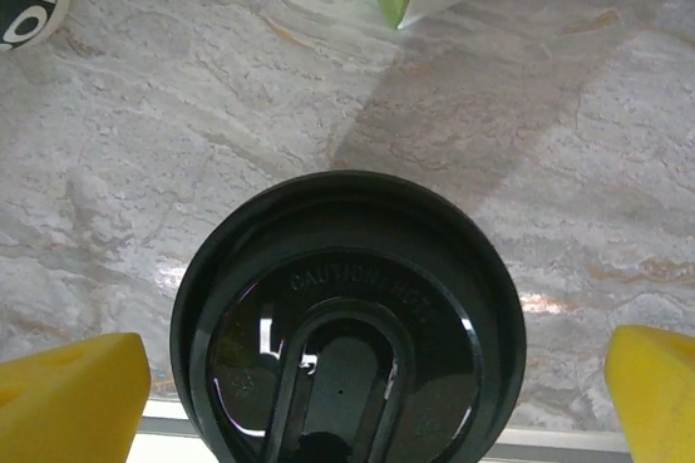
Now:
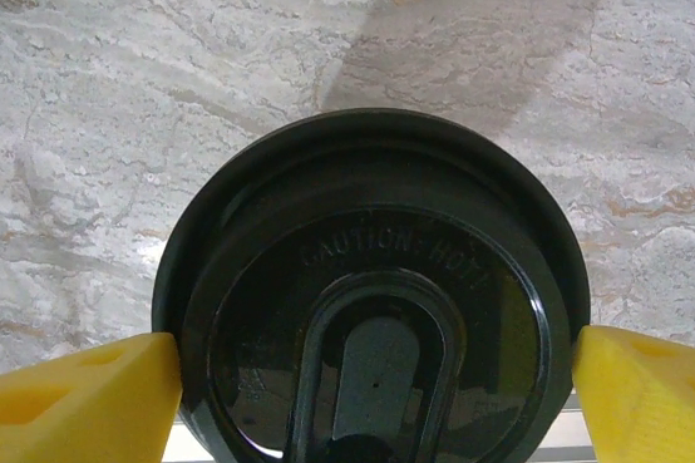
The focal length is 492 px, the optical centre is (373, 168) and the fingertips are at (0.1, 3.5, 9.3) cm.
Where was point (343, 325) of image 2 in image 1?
[319, 340]
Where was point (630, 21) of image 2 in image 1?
[612, 105]
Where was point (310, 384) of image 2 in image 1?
[289, 385]
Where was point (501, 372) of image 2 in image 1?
[443, 393]
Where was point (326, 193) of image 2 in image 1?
[317, 236]
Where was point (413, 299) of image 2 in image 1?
[375, 325]
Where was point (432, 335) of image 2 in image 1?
[388, 356]
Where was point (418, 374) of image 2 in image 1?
[375, 387]
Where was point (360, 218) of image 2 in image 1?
[340, 257]
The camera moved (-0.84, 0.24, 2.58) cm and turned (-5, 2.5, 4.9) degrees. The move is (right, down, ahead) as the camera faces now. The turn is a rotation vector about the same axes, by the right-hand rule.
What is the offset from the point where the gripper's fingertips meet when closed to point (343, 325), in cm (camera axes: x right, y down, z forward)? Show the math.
In image 1: (319, 340)
Lens distortion: small
Corrected for the turn = (319, 340) rotated by (5, -2.5, -4.9) degrees = (312, 299)
Shift in x = 312 - 343 = -31 px
Pixels from centre = 312 - 373 = -61 px
Depth = (focal length · move right - pixels from centre · move ahead) / shift = (492 · (-0.84) - (-61) · 2.58) / (-31) = (-413.28 - (-157.38)) / (-31) = -255.9 / (-31) = 8.3 cm
Right of the camera = (x - centre x) · depth / focal length = (343 - 373) · 8.3 / 492 = -0.5 cm
Down from the camera = (y - centre y) · depth / focal length = (325 - 168) · 8.3 / 492 = 2.6 cm
From the fingertips = (right, down, depth) - fingertips = (-0.5, 2.6, 8.3) - (0.1, 3.5, 9.3) = (-0.6, -0.9, -1.0) cm
Is that point where the fingertips would close? maybe
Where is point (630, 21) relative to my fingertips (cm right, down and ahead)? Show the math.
In image 1: (612, 105)
Lens distortion: small
Corrected for the turn = (612, 105) rotated by (5, -2.5, -4.9) degrees = (582, 43)
Shift in x = 582 - 630 = -48 px
Pixels from centre = 582 - 373 = 209 px
Depth = (focal length · move right - pixels from centre · move ahead) / shift = (492 · (-0.84) - 209 · 2.58) / (-48) = (-413.28 - 539.22) / (-48) = -952.5 / (-48) = 19.8 cm
Right of the camera ≈ 10.5 cm
Down from the camera ≈ -6.0 cm
From the fingertips = (right, down, depth) - fingertips = (10.5, -6.0, 19.8) - (0.1, 3.5, 9.3) = (10.4, -9.5, 10.5) cm
Is that point where the fingertips would close? no
